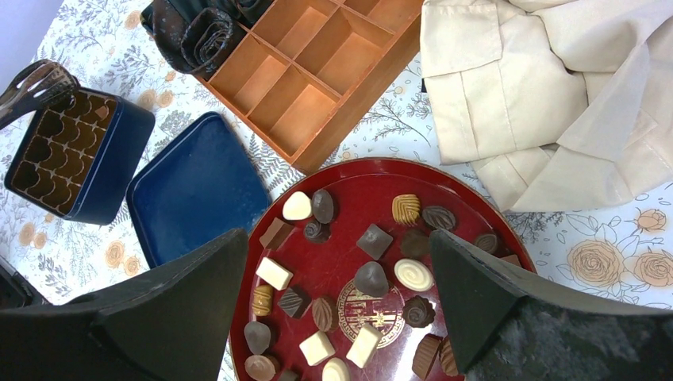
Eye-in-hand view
<question>Camera distance of the point at 215,102? No need to be exact.</question>
<answer>About 19 in.</answer>
<question>Need depth of the point at 133,244 from the camera. No need to be exact.</question>
<answer>It's roughly 19 in from the lens.</answer>
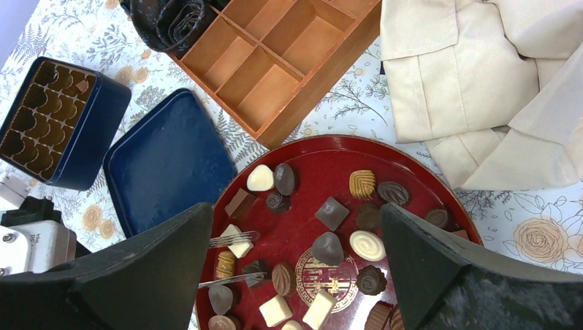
<question>Camera distance of the point at 473,294? No need to be exact.</question>
<answer>About 3 in.</answer>
<question>Need depth of the point at 445,38 from the camera. No need to be exact.</question>
<answer>It's roughly 12 in from the lens.</answer>
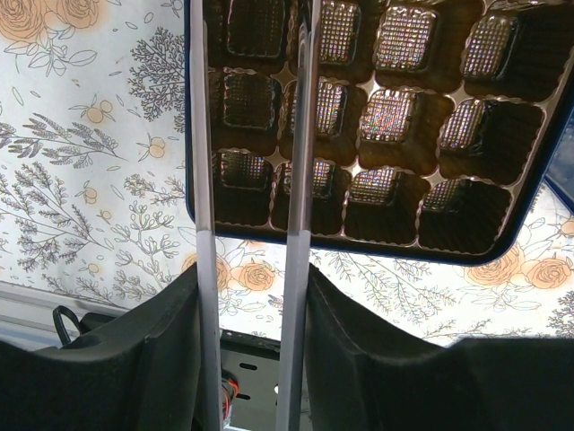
<question>Camera distance of the point at 378,79? No need to be exact.</question>
<answer>About 8 in.</answer>
<question>Need depth of the point at 39,122 from the camera. No need to be exact.</question>
<answer>It's roughly 10 in from the lens.</answer>
